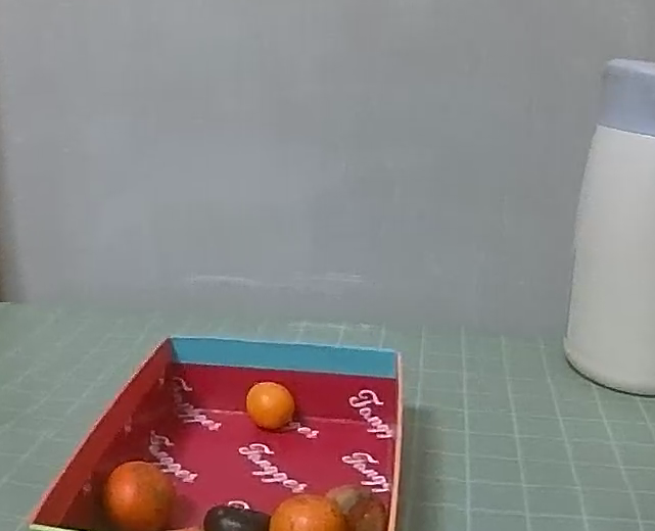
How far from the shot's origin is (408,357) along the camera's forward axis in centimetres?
64.4

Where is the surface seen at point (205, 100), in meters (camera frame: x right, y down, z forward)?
(-0.114, -0.164, 0.731)

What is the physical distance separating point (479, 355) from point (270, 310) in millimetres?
229

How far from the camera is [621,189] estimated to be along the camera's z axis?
0.551 metres

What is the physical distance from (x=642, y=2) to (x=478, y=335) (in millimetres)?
357

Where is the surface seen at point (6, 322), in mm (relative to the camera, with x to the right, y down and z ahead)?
(-320, 49, 717)

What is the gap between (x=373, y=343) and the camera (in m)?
0.671

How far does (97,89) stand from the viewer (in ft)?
2.437

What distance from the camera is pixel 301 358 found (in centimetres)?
51.5

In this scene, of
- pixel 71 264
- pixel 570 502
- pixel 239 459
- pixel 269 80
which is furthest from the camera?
pixel 71 264

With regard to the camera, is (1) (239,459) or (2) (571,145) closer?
(1) (239,459)

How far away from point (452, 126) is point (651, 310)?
0.253 m

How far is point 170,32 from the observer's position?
28.27 inches

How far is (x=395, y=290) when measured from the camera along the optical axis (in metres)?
0.750

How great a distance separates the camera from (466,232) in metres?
0.723

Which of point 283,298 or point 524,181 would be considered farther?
point 283,298

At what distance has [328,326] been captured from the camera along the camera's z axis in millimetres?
715

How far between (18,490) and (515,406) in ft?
1.179

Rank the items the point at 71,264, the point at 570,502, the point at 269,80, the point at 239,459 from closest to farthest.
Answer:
the point at 570,502
the point at 239,459
the point at 269,80
the point at 71,264

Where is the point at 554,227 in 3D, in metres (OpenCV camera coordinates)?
(0.216, -0.043, 0.708)

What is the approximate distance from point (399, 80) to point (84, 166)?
33.2 centimetres

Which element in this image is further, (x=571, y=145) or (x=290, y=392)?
(x=571, y=145)

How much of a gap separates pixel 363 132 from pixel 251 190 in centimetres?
12.4
